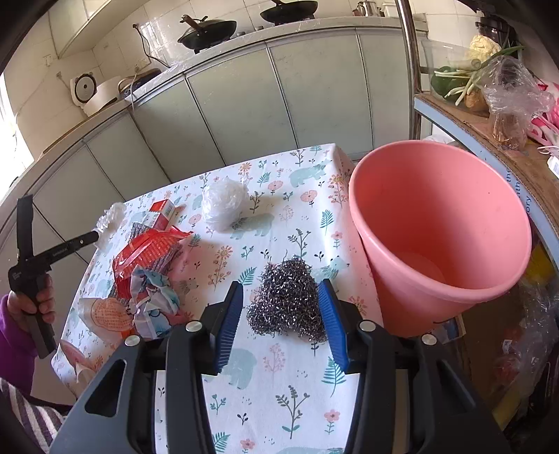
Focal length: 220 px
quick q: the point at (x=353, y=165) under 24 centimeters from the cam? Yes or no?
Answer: No.
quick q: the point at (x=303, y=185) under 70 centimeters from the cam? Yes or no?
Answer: Yes.
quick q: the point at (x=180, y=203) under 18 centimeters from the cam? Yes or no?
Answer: No.
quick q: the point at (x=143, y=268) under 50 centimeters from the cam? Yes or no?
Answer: Yes.
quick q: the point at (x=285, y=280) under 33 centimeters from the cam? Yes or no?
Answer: Yes.
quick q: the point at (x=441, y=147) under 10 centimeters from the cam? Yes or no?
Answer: No.
